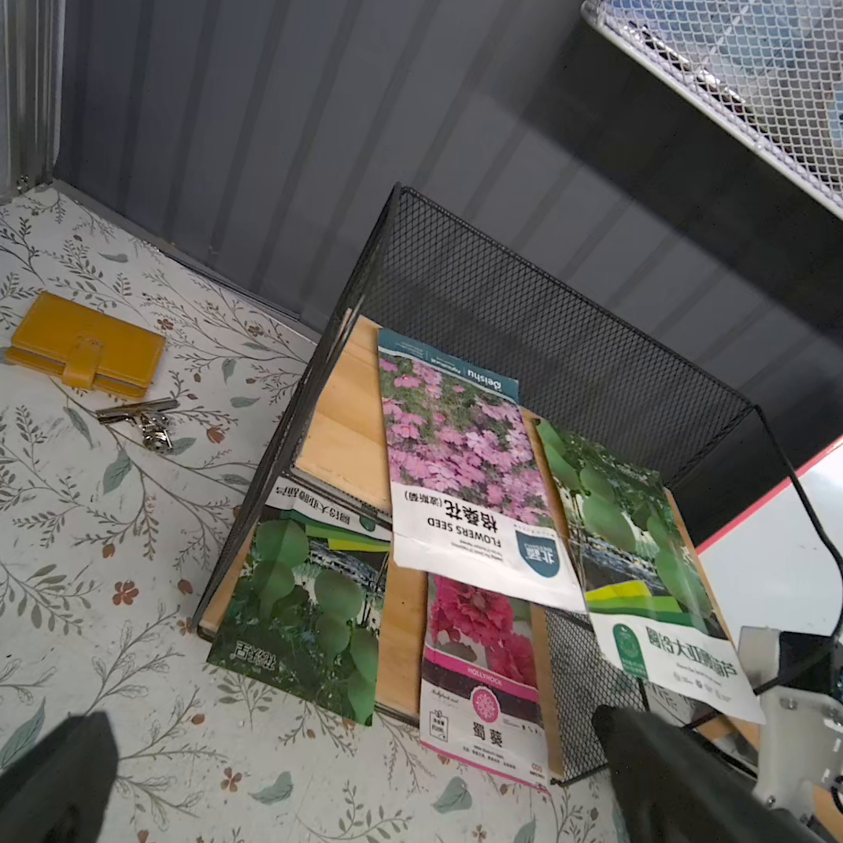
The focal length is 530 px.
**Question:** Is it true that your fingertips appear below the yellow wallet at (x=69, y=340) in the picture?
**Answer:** yep

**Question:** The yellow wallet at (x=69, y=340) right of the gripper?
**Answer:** nope

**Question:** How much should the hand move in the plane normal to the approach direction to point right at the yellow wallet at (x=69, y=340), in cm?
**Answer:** left: 23.1 and down: 3.9

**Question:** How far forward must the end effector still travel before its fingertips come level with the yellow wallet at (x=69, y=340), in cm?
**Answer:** 35.7

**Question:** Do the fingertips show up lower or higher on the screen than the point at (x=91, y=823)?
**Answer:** higher

